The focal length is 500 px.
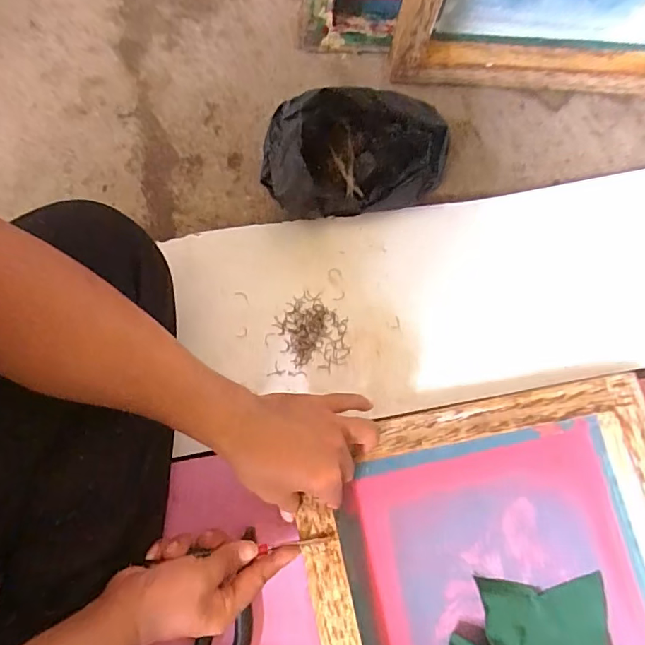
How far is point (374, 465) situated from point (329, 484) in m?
0.119

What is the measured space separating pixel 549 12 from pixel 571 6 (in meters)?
0.020

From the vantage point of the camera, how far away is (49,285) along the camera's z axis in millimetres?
333

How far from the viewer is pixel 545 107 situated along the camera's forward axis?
0.646m

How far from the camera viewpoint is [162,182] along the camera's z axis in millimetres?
591

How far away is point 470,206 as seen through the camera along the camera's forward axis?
1.951 ft

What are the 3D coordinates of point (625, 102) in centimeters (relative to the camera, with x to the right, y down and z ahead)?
(36.5, -26.7, 64.3)

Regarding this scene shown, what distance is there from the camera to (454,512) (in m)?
0.528

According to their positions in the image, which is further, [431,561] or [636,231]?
[636,231]

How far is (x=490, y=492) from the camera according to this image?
1.759 ft

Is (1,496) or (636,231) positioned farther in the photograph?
(636,231)

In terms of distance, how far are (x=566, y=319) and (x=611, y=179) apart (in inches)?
6.82

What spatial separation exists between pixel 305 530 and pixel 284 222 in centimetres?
32.9

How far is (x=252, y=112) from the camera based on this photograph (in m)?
0.620

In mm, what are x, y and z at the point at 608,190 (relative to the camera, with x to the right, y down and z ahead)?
(328, -152, 609)

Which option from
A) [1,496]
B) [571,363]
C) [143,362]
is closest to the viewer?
[143,362]

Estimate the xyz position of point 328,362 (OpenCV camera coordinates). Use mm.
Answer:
(4, 44, 549)

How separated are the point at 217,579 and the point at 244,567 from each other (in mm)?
32

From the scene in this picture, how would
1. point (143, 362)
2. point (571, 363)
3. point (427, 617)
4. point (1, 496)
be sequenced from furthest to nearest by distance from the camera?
point (571, 363) > point (427, 617) > point (1, 496) > point (143, 362)

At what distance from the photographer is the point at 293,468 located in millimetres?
414

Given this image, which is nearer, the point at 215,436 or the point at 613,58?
the point at 215,436

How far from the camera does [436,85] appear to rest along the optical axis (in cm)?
63.9

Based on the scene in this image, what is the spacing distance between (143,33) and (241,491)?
0.581 meters
